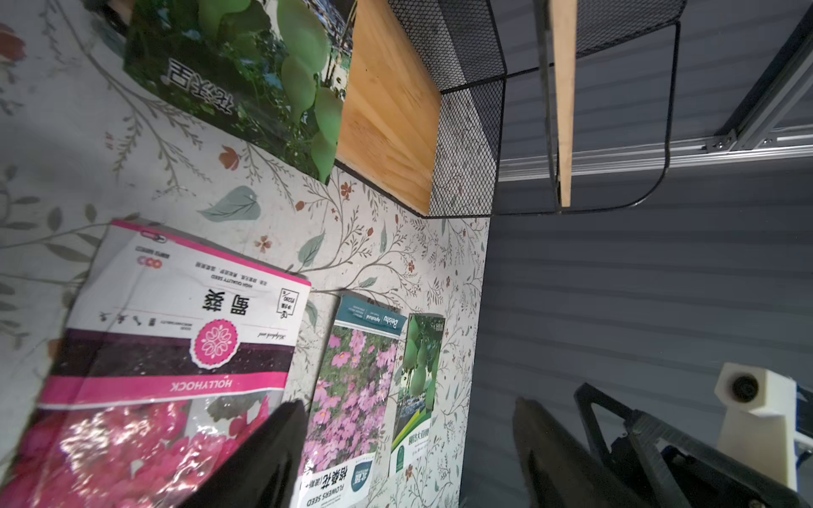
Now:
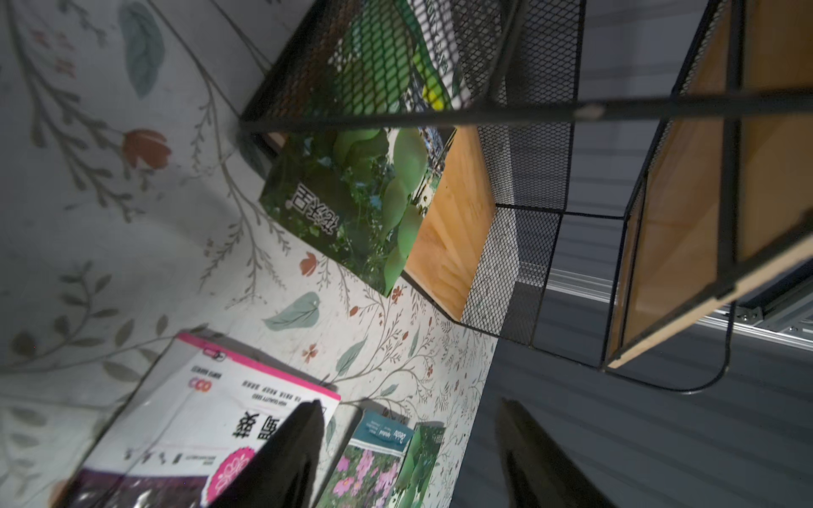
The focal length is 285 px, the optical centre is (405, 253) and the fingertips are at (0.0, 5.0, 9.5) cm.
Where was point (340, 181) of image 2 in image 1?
[220, 57]
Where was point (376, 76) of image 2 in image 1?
out of view
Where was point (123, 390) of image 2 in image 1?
[77, 269]
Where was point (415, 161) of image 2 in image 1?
[310, 37]
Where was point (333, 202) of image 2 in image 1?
[220, 79]
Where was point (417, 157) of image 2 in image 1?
[312, 32]
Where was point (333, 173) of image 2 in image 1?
[207, 48]
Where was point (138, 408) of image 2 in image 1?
[97, 281]
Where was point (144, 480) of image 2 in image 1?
[127, 337]
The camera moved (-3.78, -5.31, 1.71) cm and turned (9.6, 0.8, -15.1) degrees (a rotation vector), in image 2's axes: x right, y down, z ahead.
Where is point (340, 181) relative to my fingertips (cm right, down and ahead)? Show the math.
Match in image 1: (220, 57)
Lens distortion: small
Without the rotation = (220, 57) rotated by (-9.6, -0.8, 15.1) degrees = (280, 83)
Disparity in y = 83 - 181 = -98 px
Pixels from centre = 83 - 253 = -170 px
Depth = (focal length × move down - pixels from centre × move ahead) / disparity = (285 × (-5.31) - (-170) × 1.71) / (-98) = (-1513.35 - (-290.7)) / (-98) = -1222.65 / (-98) = 12.5 cm
Right of the camera ≈ -2.8 cm
Down from the camera ≈ -2.9 cm
Offset = (right, down, depth) - fingertips = (-2.8, -2.9, 12.5) - (0.0, 5.0, 9.5) = (-2.8, -7.9, 3.0) cm
Between the fingers? no
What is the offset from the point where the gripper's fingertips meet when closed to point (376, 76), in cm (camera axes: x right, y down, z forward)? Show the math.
Match in image 1: out of view, so can't triangulate
Estimated depth ≈ 14.0 cm
Right of the camera ≈ -1.5 cm
Down from the camera ≈ -8.1 cm
Offset = (right, down, depth) - fingertips = (-1.5, -8.1, 14.0) - (0.0, 5.0, 9.5) = (-1.5, -13.1, 4.5) cm
Between the fingers? no
